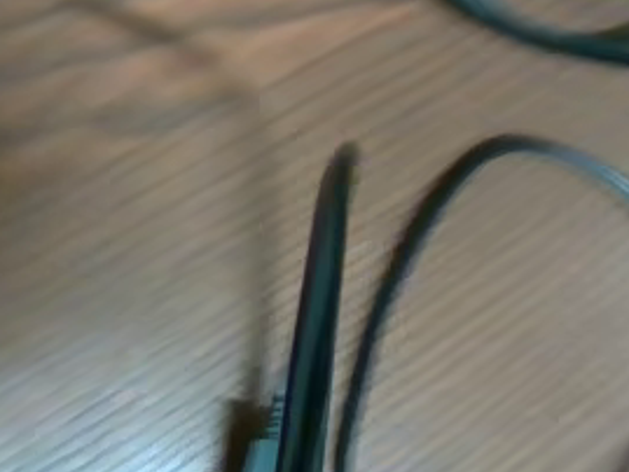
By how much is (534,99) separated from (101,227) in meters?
0.14

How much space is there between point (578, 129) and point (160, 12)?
0.14 m

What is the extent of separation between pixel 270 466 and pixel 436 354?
60 mm

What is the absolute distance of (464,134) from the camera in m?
0.23

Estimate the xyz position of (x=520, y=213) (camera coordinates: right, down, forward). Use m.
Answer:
(0.063, -0.007, 0.241)

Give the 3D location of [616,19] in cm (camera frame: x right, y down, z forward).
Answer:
(10.2, -7.3, 26.6)

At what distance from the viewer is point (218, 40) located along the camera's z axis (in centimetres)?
20.4

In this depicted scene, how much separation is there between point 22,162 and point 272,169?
6.5 centimetres

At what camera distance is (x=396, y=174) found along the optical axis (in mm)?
223

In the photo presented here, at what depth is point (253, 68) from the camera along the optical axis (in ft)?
0.68

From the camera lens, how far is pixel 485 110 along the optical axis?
239 millimetres

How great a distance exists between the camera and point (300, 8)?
0.21 meters

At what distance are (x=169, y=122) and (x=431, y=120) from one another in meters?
0.08

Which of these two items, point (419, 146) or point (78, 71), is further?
point (419, 146)

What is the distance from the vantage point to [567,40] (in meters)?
0.26

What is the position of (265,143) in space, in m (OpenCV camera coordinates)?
(-0.014, -0.025, 0.206)

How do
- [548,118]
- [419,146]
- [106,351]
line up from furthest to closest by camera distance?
1. [548,118]
2. [419,146]
3. [106,351]

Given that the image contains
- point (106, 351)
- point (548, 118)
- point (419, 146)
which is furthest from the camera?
point (548, 118)

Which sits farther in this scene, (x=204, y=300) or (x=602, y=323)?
(x=602, y=323)

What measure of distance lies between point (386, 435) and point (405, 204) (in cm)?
6.6

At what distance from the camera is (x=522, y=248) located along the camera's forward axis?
0.787 feet

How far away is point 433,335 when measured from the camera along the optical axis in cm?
22.3

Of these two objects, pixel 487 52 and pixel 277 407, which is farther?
pixel 487 52
